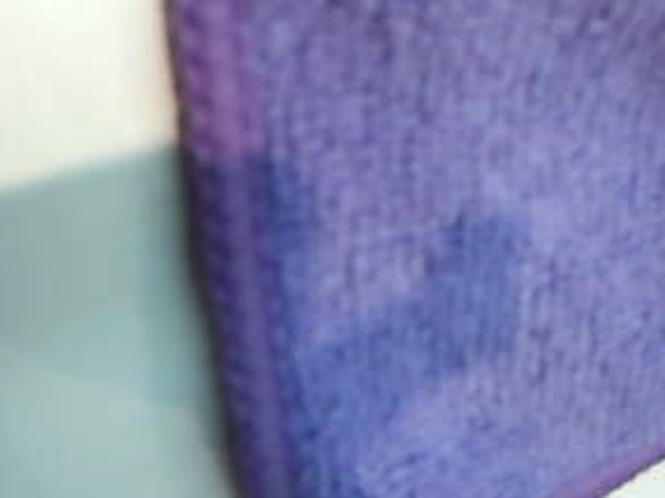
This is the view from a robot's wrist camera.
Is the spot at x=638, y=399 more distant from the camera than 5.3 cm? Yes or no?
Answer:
yes
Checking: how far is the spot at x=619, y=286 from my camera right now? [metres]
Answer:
0.117
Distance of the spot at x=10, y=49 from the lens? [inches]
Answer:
2.9
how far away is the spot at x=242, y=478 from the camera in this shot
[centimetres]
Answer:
10.8
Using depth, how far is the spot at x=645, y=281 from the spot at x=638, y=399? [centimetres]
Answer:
1.8
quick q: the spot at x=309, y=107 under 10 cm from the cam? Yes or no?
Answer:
yes
